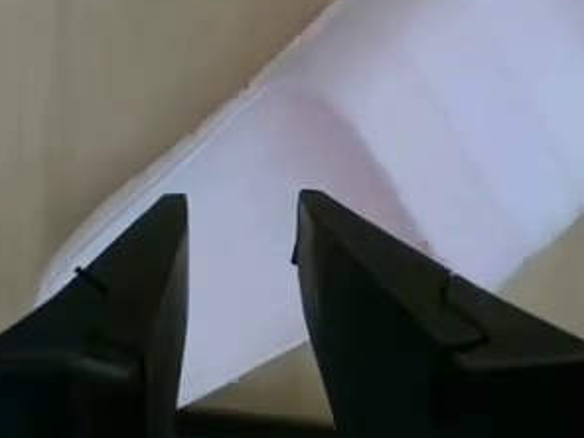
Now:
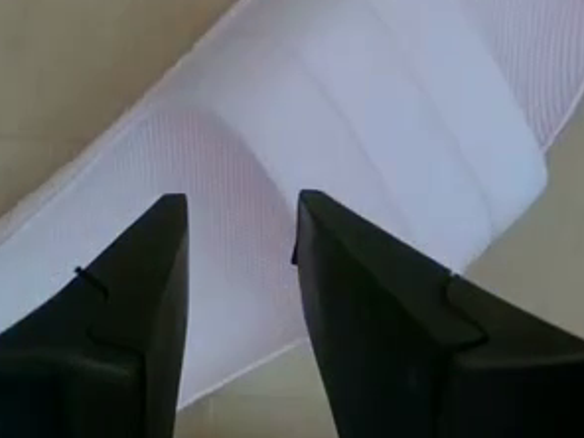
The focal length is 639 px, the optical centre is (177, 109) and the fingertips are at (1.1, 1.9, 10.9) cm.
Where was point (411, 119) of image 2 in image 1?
[508, 104]
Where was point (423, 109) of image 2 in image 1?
[520, 95]
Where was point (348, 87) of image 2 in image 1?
[447, 74]
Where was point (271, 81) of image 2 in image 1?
[375, 68]
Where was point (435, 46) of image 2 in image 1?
[532, 37]
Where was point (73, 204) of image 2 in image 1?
[193, 172]
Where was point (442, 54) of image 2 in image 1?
[540, 44]
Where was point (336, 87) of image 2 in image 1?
[435, 74]
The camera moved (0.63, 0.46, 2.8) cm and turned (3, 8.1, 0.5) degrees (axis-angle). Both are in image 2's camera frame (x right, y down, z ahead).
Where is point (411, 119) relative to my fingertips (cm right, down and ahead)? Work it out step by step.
Same point in image 1: (508, 104)
Lens distortion: small, but the point shifts too little to triangulate reliably
Estimated depth ≈ 17.2 cm
Right of the camera = (x − centre x) × depth ÷ focal length = (411 − 177) × 17.2 ÷ 639 = 6.3 cm
Down from the camera = (y − centre y) × depth ÷ focal length = (119 − 109) × 17.2 ÷ 639 = 0.3 cm
Offset = (right, down, depth) − fingertips = (6.3, 0.3, 17.2) − (1.1, 1.9, 10.9) = (5.2, -1.6, 6.3) cm
Would closing now pinch that exact spot? no
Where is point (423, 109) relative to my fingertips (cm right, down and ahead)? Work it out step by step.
Same point in image 1: (520, 95)
Lens distortion: small, but the point shifts too little to triangulate reliably
Estimated depth ≈ 17.2 cm
Right of the camera = (x − centre x) × depth ÷ focal length = (423 − 177) × 17.2 ÷ 639 = 6.6 cm
Down from the camera = (y − centre y) × depth ÷ focal length = (109 − 109) × 17.2 ÷ 639 = 0.0 cm
Offset = (right, down, depth) − fingertips = (6.6, 0.0, 17.2) − (1.1, 1.9, 10.9) = (5.5, -1.9, 6.3) cm
Would closing now pinch that exact spot? no
